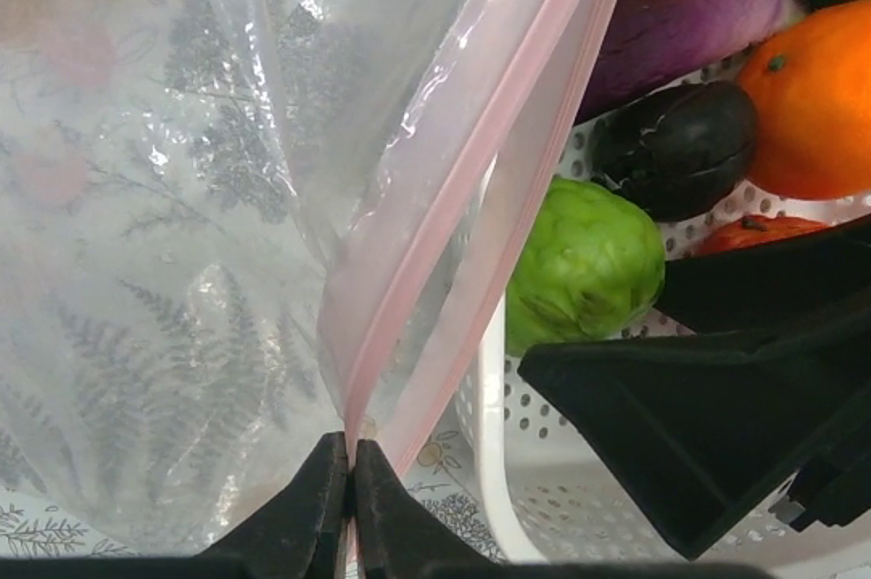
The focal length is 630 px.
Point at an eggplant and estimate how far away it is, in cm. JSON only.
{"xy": [675, 151], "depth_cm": 24.0}
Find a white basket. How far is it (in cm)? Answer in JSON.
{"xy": [556, 505], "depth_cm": 29.2}
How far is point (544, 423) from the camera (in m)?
0.312
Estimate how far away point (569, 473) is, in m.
0.315
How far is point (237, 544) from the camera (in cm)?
8.3
